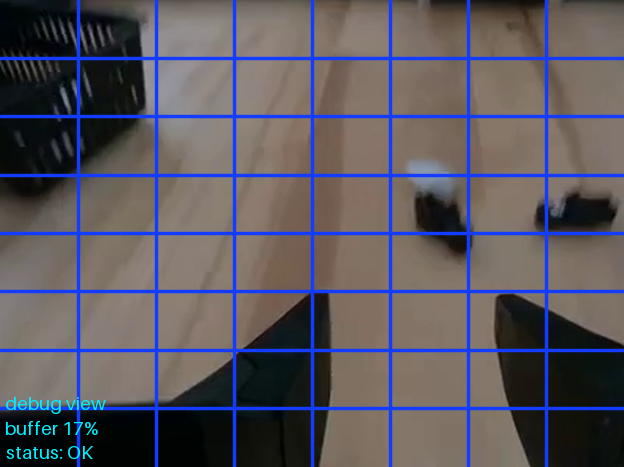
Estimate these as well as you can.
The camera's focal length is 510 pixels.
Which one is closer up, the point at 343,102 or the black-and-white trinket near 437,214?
black-and-white trinket near 437,214
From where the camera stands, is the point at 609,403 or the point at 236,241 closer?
point at 609,403
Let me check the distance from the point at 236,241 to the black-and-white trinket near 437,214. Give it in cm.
8.7
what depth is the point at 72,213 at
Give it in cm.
25.4
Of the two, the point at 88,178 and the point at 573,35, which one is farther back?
point at 573,35
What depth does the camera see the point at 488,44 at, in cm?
34.4
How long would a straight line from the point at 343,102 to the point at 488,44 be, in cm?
12.6
